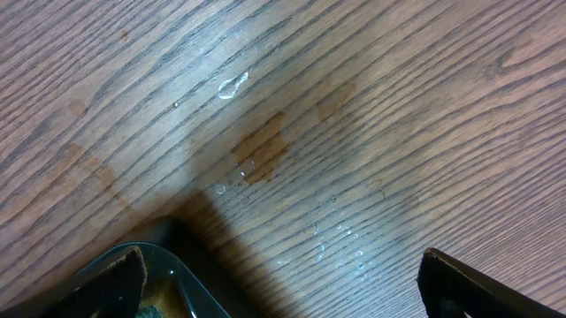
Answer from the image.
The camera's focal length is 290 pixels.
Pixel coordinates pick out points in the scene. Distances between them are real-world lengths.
Query: Can you measure point (x=501, y=281) to point (x=27, y=148)? Tell me briefly.
Result: Close to 0.331 m.
Query: Estimate how far from the lens point (x=175, y=130) is. Answer in a sentence.
Result: The camera is 0.169 m from point (x=175, y=130).
Query: At what distance from the camera does point (x=15, y=287) appear? Answer in a sentence.
Result: That's 0.188 m.
Query: At what distance from the camera does point (x=123, y=204) appear? Answer in a sentence.
Result: Its depth is about 0.178 m.
Query: Looking at this photo, what's the depth of point (x=27, y=148)? Answer in a sentence.
Result: The depth is 0.166 m.
